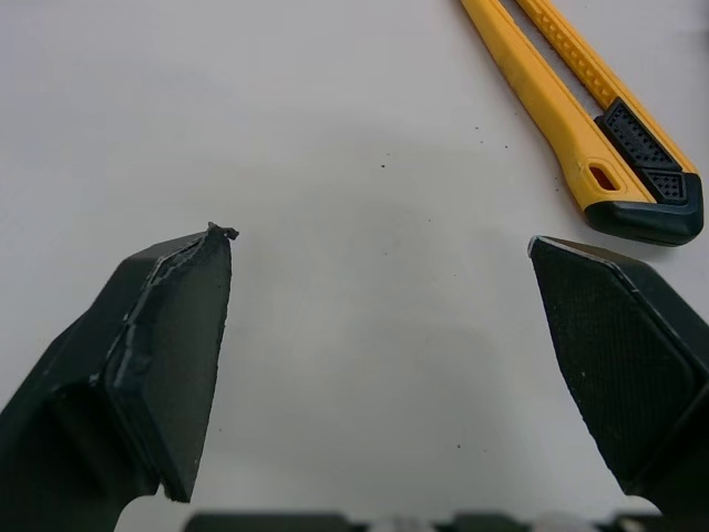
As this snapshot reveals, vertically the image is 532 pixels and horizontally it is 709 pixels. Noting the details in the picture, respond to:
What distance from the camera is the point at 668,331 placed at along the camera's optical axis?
5.9 cm

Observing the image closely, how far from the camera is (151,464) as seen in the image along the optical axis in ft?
0.201

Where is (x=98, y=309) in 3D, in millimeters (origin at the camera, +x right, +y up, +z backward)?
(-36, -6, -61)

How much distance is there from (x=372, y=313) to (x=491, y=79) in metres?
0.115

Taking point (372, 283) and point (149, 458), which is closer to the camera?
point (149, 458)

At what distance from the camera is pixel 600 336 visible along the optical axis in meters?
0.073

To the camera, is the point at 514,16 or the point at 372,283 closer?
the point at 372,283

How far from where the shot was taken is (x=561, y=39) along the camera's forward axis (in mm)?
178

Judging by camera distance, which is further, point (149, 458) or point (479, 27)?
point (479, 27)

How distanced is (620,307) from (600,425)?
0.022 m

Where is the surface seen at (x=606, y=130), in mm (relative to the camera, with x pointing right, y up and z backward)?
(90, 48, -154)

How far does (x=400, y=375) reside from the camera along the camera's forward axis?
106 mm

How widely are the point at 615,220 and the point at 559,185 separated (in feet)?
0.070

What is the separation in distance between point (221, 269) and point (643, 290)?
3.03 inches

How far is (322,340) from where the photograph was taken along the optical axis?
11.1 cm

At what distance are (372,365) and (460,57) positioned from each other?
13.6 cm

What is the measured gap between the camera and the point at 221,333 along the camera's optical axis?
9.1cm

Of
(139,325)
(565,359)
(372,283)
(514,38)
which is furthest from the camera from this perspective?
(514,38)

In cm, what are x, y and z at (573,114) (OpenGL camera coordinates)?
(7.6, 5.3, -15.0)

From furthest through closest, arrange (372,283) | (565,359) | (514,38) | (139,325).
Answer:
(514,38), (372,283), (565,359), (139,325)

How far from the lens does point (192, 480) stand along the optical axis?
7.0 cm

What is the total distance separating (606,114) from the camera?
0.155 metres

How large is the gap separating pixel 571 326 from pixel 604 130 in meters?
0.105
